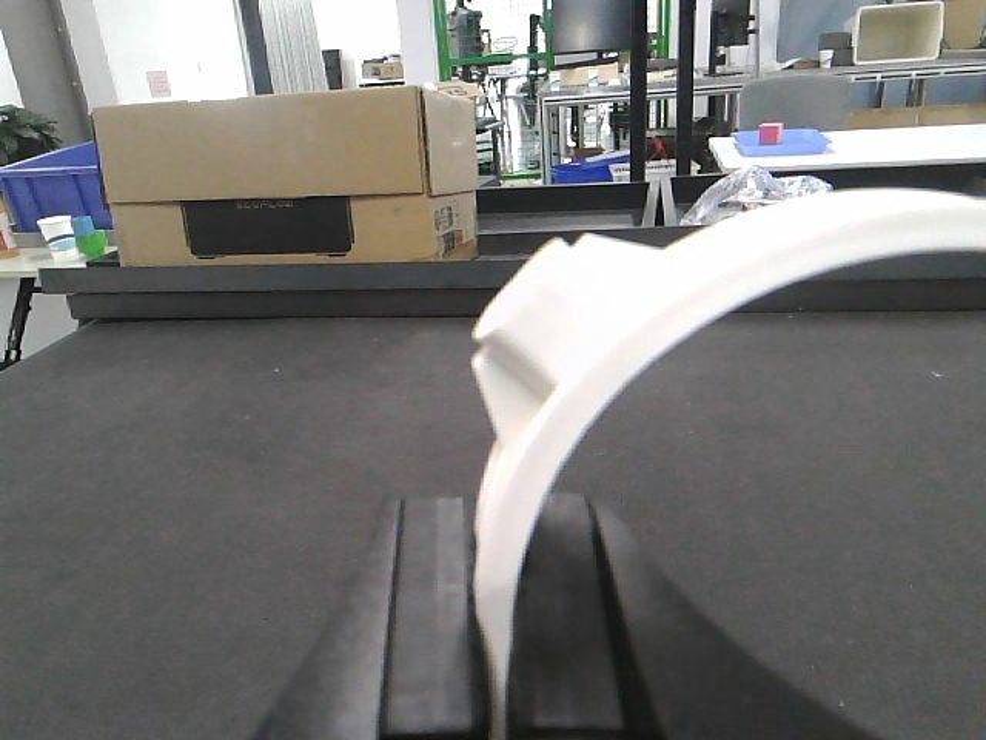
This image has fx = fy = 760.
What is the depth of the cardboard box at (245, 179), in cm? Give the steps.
Physical size ≈ 51.4 cm
Endpoints: (106, 184), (475, 171)
Size in the image = √((475 − 106)² + (184 − 171)²) = 369 px
Distance = focal length × physical size / size in the image = 760 × 51.4 / 369 = 105.9 cm
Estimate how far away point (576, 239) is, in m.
1.320
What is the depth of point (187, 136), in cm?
102.6
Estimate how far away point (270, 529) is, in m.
0.612
